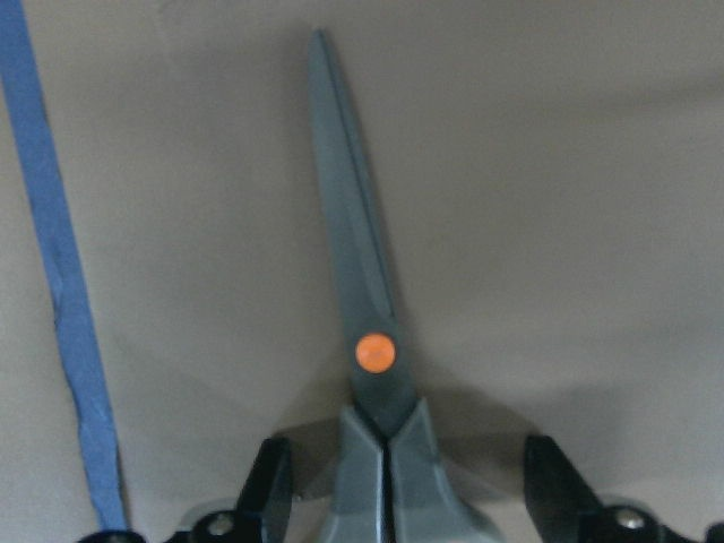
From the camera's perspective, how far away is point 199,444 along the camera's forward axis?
5.73 inches

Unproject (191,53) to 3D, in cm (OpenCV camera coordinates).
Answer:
(-4.4, -5.4, 13.0)

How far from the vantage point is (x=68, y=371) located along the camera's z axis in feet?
0.468

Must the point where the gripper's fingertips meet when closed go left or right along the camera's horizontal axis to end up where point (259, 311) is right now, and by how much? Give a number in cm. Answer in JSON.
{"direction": "left", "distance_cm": 4.1}

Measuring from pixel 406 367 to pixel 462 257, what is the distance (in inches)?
1.27

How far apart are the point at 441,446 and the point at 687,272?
0.264 feet

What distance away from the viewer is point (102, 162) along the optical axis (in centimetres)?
13.4

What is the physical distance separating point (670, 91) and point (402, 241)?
0.077 metres

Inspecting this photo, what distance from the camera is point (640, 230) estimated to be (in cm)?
13.6

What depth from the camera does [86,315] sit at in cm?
14.0

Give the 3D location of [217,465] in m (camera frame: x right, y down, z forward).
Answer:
(-0.042, 0.055, 0.147)

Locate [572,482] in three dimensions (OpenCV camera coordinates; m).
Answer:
(0.049, 0.051, 0.125)

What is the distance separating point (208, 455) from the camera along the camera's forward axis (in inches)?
5.75

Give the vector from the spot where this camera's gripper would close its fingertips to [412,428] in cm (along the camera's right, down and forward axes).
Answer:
(0.0, -1.7, -2.4)

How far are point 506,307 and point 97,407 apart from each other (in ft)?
0.377

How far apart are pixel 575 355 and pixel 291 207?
0.281 ft

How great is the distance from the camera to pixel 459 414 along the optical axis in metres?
0.144

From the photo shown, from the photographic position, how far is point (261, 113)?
132 millimetres

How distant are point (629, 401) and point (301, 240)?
0.326 ft

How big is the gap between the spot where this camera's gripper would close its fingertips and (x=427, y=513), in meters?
0.025

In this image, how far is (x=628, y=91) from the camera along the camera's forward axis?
0.429 ft
